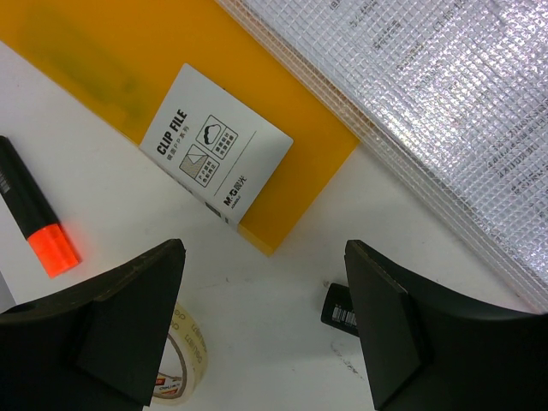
**If you measured straight from the tape roll at x=184, y=360 to the desk at x=282, y=258 with a ruler, what would you get (cm)?**
9.4 cm

**Looking at this photo, what's the depth of the yellow clip file at x=172, y=86 (cm)?**
17.4 cm

**Can you estimate how far the yellow clip file at x=172, y=86 is from the spot at pixel x=62, y=253 (cm)?**
14.4 cm

